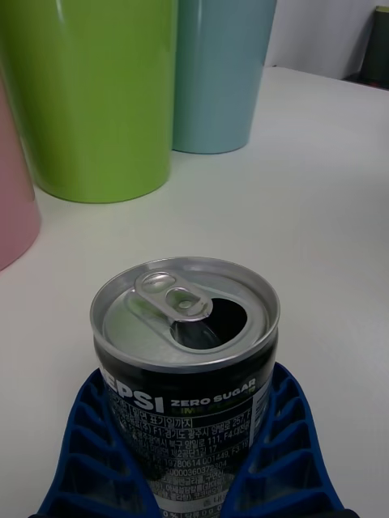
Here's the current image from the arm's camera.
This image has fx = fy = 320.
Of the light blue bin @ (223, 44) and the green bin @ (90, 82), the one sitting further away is the light blue bin.
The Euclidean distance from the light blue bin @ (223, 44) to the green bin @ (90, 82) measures 0.16 metres.
